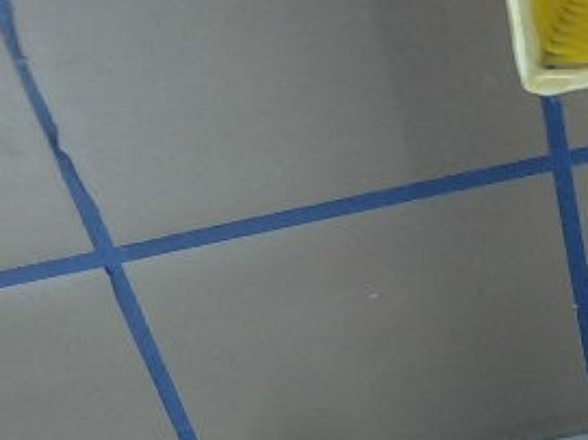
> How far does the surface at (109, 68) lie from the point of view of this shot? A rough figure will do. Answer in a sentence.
The surface at (109, 68) sits about 483mm away.
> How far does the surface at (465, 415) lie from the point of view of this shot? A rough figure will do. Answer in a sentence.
The surface at (465, 415) sits about 576mm away.
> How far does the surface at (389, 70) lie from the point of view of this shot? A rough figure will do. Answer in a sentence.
The surface at (389, 70) sits about 472mm away.
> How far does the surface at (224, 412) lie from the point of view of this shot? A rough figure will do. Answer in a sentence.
The surface at (224, 412) sits about 586mm away.
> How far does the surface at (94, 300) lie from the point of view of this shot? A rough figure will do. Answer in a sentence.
The surface at (94, 300) sits about 553mm away.
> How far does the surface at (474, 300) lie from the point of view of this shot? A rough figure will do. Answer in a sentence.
The surface at (474, 300) sits about 536mm away.
